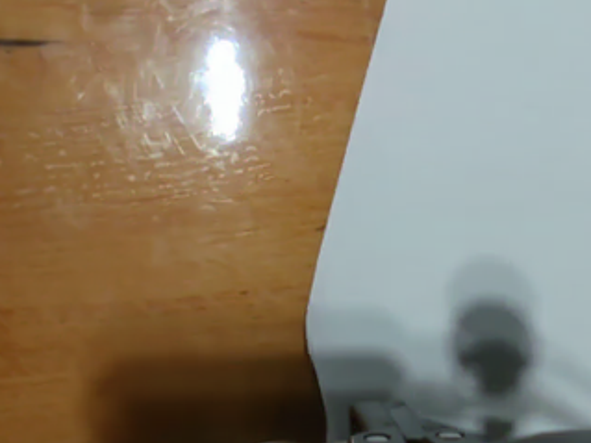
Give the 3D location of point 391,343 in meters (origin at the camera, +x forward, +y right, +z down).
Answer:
(0.272, 0.031, 0.039)

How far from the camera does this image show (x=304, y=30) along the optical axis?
0.876 feet

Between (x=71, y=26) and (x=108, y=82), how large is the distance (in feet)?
0.066

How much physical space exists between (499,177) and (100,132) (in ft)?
0.421

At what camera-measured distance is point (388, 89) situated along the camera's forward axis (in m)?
0.271

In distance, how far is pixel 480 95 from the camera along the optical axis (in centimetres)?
27.6

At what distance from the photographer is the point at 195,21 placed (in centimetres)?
26.2

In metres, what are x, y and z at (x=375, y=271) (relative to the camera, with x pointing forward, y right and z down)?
(0.271, 0.025, 0.016)

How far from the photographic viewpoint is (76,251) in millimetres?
256

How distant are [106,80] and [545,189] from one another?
0.476 feet

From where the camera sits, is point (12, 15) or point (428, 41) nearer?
point (12, 15)

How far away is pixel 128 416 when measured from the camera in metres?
0.259

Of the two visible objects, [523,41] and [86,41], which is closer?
[86,41]

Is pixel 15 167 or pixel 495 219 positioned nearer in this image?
pixel 15 167

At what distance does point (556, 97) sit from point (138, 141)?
13.6 centimetres

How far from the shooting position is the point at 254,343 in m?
0.265

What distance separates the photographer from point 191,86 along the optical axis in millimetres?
261

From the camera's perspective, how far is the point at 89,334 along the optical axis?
0.257 m

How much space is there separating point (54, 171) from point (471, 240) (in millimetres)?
134

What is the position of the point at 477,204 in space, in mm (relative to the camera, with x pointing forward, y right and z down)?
(276, 58, -5)

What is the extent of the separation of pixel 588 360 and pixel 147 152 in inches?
6.23
